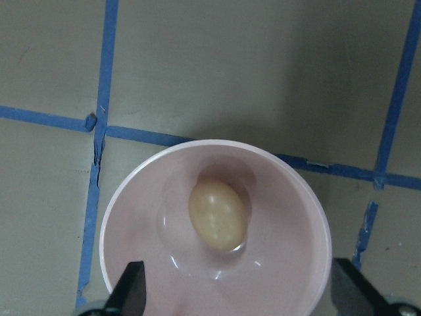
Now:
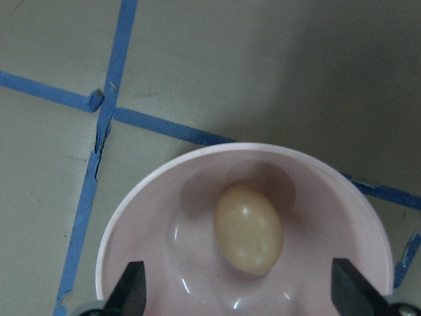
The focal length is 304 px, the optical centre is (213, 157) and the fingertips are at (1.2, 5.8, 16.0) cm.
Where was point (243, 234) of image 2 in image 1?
[213, 219]
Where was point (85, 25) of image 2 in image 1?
[75, 62]
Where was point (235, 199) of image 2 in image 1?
[204, 190]
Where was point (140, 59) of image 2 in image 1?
[122, 85]
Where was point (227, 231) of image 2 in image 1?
[201, 217]
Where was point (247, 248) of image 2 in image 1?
[218, 230]
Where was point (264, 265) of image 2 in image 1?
[233, 242]
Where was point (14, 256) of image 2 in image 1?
[39, 259]
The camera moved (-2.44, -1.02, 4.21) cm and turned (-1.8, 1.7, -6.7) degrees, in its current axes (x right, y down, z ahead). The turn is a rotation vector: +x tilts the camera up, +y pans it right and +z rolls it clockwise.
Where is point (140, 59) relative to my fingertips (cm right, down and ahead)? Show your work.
Match in image 1: (122, 85)
Lens distortion: small
With the camera's turn undone = (122, 85) rotated by (1.8, -1.7, 6.7) degrees = (121, 63)
Shift in x = 121 - 140 = -19 px
Pixels from centre = 121 - 213 = -92 px
Depth = (focal length * move right - pixels from centre * move ahead) / shift = (304 * (-2.44) - (-92) * 4.21) / (-19) = (-741.76 - (-387.32)) / (-19) = -354.44 / (-19) = 18.7 cm
Right of the camera = (x - centre x) * depth / focal length = (140 - 213) * 18.7 / 304 = -4.5 cm
Down from the camera = (y - centre y) * depth / focal length = (59 - 157) * 18.7 / 304 = -6.0 cm
From the fingertips = (right, down, depth) - fingertips = (-4.5, -6.0, 18.7) - (1.2, 5.8, 16.0) = (-5.7, -11.8, 2.7) cm
Between the fingers? no
